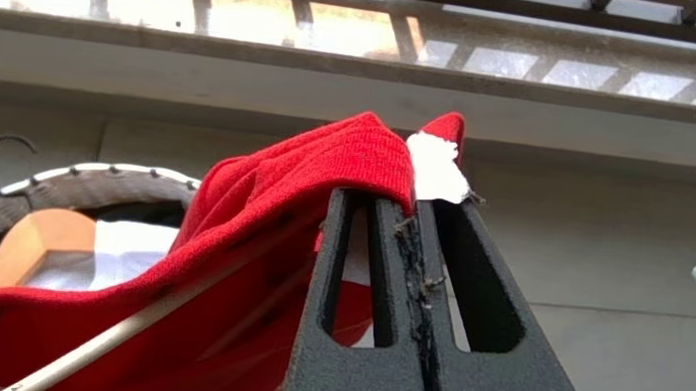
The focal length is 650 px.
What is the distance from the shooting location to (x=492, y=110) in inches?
37.20

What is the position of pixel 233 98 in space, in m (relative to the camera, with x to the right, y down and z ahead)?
(-0.174, -0.148, 0.972)

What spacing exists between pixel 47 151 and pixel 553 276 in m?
0.83

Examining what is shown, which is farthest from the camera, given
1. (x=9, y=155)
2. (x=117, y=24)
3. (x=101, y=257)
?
(x=9, y=155)

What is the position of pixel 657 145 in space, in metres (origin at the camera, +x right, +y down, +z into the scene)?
(0.475, -0.079, 0.994)

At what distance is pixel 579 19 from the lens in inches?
32.75

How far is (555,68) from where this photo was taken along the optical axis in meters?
0.86

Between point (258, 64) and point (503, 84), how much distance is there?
330 millimetres

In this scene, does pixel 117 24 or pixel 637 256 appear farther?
pixel 637 256

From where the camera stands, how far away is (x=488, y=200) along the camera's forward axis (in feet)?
3.54

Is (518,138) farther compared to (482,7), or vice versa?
(518,138)

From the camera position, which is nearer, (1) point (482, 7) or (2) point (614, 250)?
(1) point (482, 7)

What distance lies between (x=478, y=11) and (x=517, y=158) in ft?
1.00

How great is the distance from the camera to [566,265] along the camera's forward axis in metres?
1.06

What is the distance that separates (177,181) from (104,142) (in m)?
0.43

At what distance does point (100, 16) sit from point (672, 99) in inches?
29.57

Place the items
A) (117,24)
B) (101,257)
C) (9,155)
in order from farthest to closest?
(9,155), (117,24), (101,257)

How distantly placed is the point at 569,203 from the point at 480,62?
1.217 feet

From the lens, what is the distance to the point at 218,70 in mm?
899

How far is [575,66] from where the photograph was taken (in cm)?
86.8

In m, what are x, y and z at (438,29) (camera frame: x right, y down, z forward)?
(0.119, -0.221, 0.851)

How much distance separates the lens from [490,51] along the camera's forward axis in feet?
2.81

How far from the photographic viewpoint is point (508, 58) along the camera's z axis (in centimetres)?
85.7
